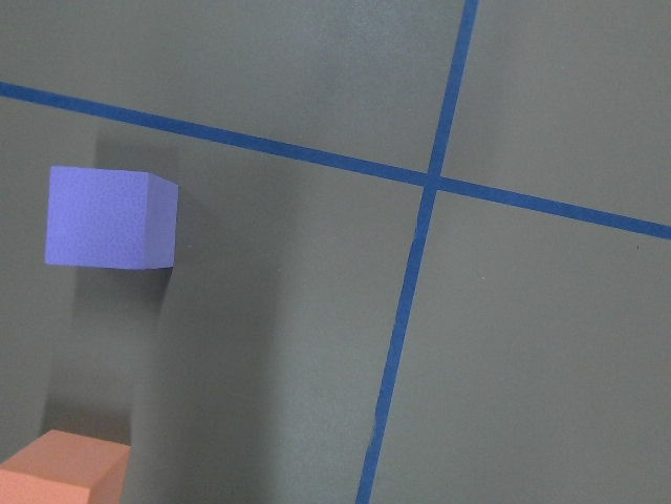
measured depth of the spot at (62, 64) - 0.358 meters.
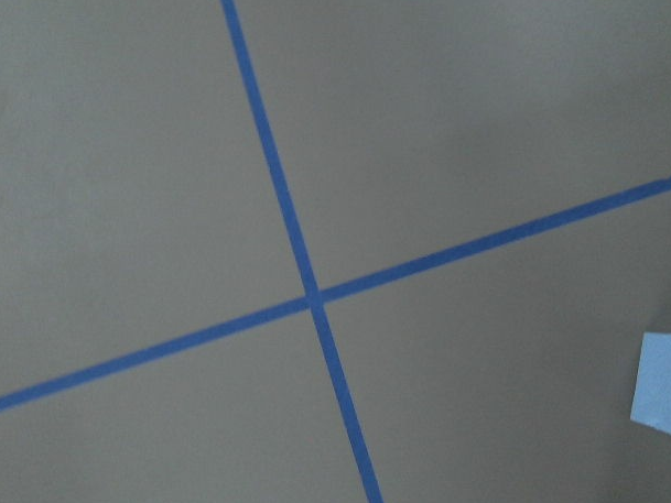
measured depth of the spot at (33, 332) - 0.371 meters.
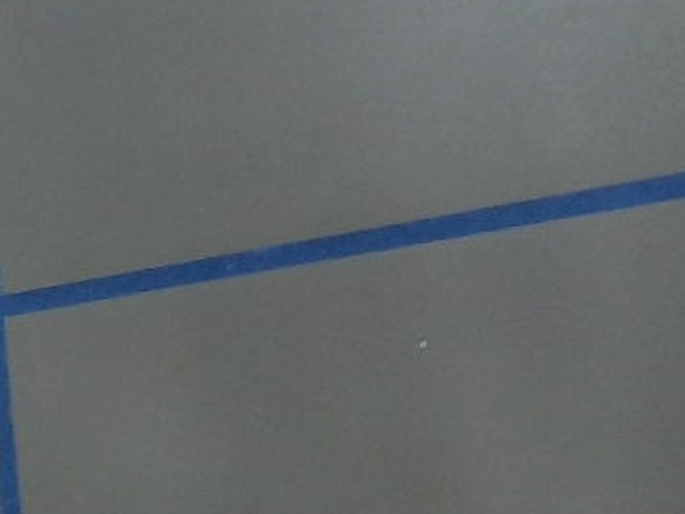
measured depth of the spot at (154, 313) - 0.369 meters.
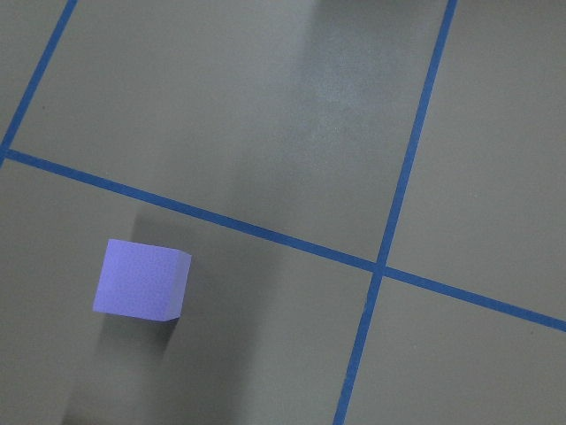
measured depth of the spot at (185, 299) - 0.404 meters.
